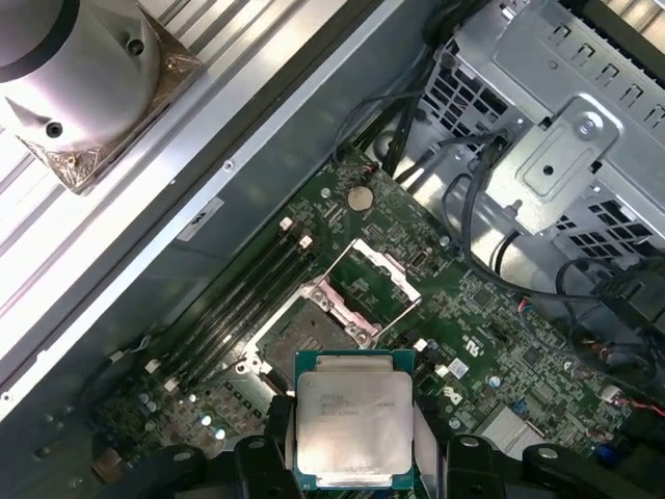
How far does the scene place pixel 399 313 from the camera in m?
0.32

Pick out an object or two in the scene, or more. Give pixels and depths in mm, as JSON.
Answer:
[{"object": "grey cooler", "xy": [508, 430], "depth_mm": 305}, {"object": "cpu cover", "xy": [374, 279], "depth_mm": 324}]

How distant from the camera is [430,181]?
34.3cm

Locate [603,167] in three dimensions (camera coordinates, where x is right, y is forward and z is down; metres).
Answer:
(0.165, 0.246, -0.052)

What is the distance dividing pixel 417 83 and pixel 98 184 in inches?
11.20

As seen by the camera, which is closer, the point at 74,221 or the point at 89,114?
the point at 89,114

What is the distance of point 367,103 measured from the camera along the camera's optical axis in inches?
11.66

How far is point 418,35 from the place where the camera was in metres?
0.28

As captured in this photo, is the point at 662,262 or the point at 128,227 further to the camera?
the point at 662,262

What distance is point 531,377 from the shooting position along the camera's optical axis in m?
0.32

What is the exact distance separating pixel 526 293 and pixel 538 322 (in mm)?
29

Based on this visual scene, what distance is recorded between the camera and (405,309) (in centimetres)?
32.1

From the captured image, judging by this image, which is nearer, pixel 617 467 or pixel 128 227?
pixel 128 227

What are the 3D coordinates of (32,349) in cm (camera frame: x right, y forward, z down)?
(-12.8, 17.6, 4.1)

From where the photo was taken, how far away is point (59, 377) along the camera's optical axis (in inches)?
8.93

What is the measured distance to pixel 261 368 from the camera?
0.32 meters

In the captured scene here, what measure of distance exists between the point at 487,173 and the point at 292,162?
0.12 m

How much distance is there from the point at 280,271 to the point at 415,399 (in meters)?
0.19
